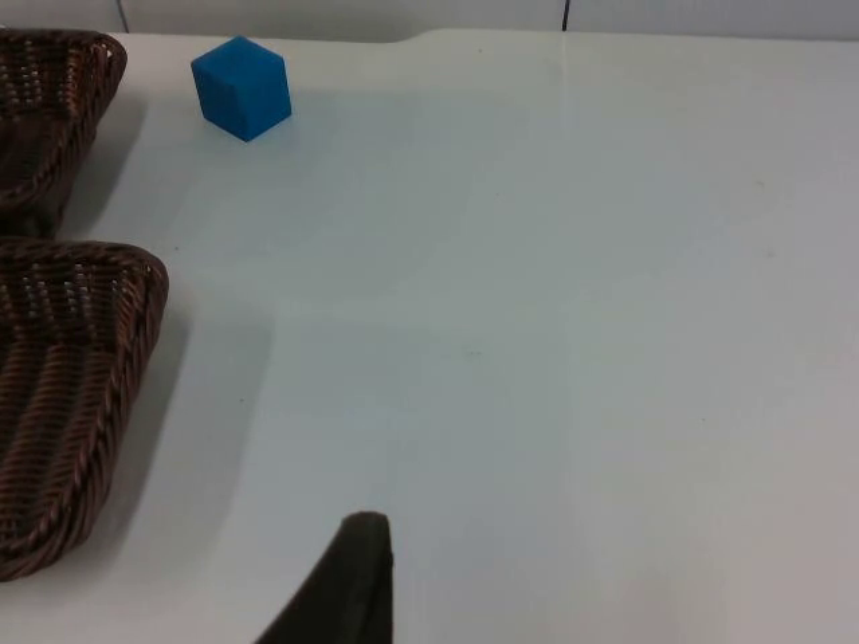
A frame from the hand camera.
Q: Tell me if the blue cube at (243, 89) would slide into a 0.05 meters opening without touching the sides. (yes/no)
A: no
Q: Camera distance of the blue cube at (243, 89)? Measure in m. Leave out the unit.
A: 0.594
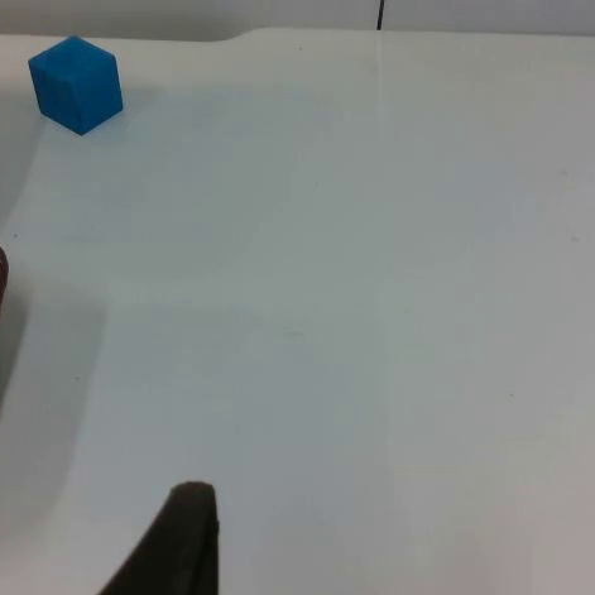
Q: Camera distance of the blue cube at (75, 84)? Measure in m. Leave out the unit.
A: 0.593
